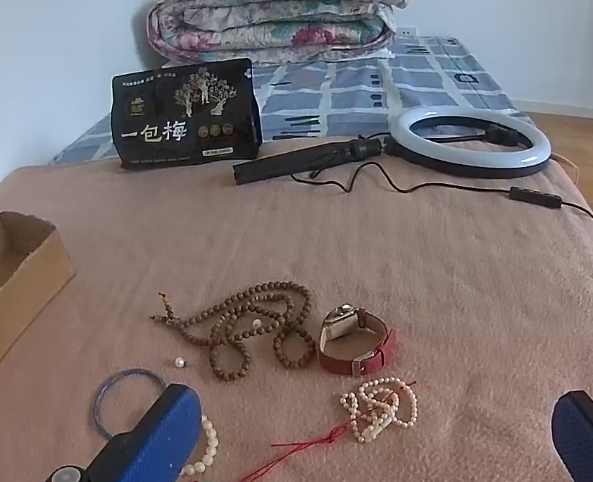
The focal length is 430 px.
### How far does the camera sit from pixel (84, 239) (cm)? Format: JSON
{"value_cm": 53.2}

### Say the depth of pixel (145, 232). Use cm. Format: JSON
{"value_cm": 52.6}

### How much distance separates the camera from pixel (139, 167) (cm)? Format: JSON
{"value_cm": 67.8}

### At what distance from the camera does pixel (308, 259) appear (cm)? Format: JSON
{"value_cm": 44.3}

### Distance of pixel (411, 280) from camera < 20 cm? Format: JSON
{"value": false}

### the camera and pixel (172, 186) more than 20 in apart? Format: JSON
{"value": true}

